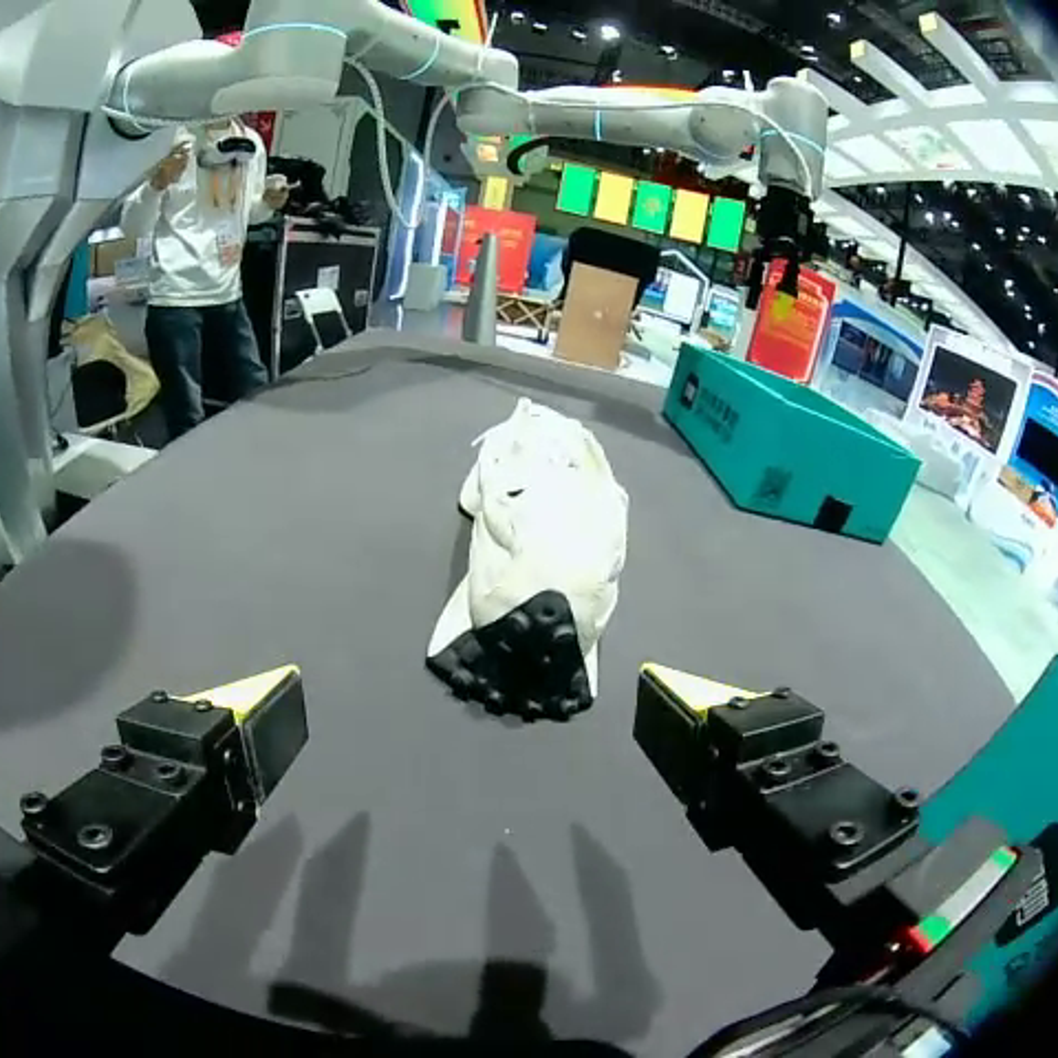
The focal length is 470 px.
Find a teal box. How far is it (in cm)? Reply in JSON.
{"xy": [792, 457], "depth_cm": 44.3}
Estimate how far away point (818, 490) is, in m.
0.458
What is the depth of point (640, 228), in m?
5.613
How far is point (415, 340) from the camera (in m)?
0.978
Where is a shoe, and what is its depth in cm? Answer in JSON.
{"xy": [527, 616], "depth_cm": 18.6}
